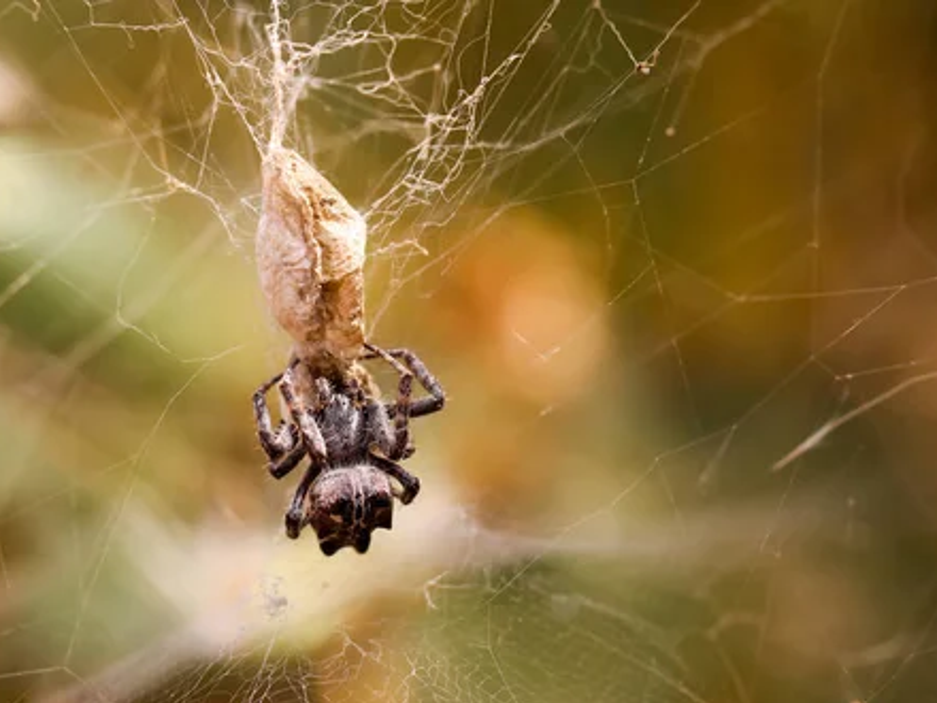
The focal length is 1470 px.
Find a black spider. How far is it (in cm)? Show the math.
Location: (346, 448)
Edges: (322, 552), (377, 348)
Apparent size = √((377 − 322)² + (552 − 348)²) = 211 px
True size ≈ 1.2 cm
Distance from the camera = focal length × true size / apparent size = 1470 × 1.2 / 211 = 8.4 cm
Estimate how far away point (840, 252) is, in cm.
10.5
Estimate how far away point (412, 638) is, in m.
0.094
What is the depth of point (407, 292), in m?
0.099
